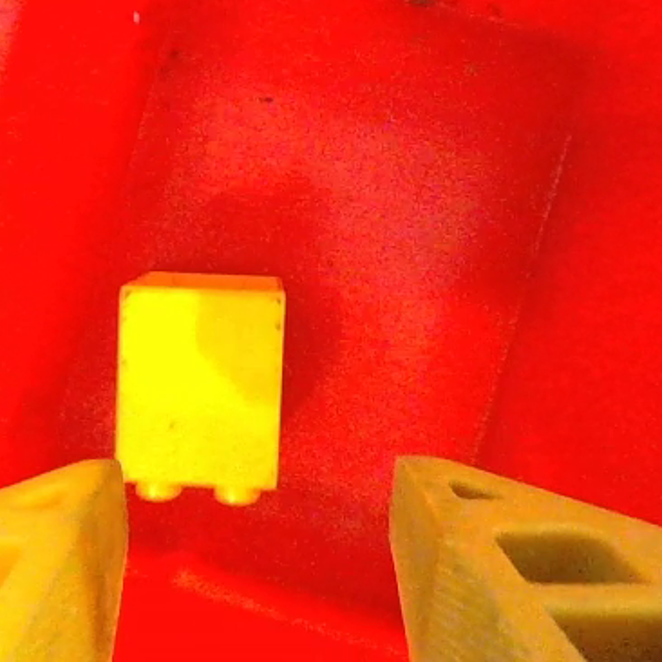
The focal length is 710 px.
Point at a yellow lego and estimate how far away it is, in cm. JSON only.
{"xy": [199, 377], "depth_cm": 13.6}
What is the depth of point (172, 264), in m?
0.168
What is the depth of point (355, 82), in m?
0.166
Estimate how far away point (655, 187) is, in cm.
12.3
